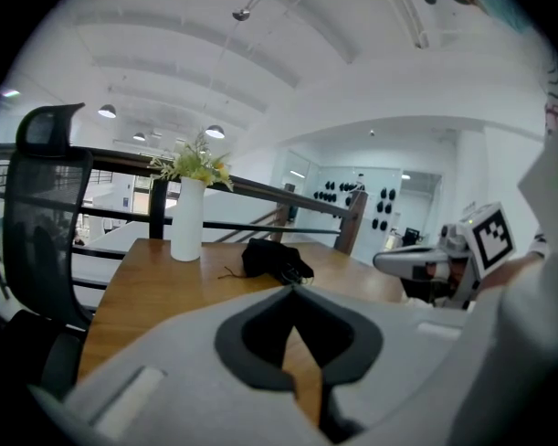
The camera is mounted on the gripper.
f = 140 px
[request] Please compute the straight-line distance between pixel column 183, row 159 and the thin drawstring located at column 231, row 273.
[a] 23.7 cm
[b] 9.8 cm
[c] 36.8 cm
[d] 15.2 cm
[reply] [c]
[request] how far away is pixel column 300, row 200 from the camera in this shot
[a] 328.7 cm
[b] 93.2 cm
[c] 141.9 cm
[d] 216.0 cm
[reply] [b]
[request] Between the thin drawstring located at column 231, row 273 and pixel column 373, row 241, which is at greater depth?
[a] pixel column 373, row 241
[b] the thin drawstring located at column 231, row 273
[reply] [a]
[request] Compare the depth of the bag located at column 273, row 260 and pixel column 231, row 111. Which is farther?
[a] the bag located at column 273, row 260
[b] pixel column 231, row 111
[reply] [b]
